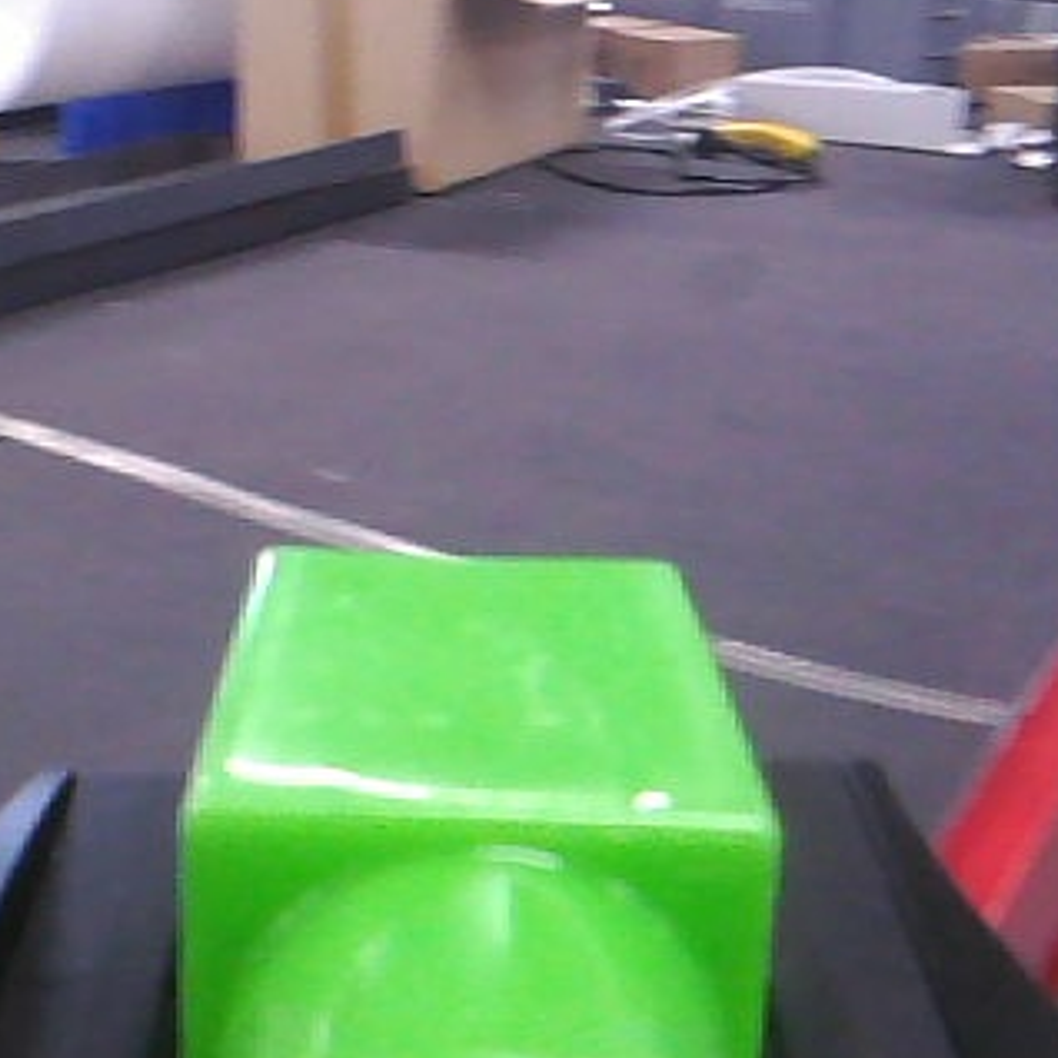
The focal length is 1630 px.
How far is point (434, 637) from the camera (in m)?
0.110
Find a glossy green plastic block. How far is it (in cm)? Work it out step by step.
Position in the image: (484, 843)
Endpoints: (184, 912), (769, 917)
Size in pixels = sqrt((769 - 184)**2 + (917 - 912)**2) = 585 px
Real size ~ 3.3 cm
Depth = focal length * real size / size in pixels = 1630 * 3.3 / 585 = 9.2 cm
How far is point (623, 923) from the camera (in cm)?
9.2
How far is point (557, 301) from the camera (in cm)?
142.6
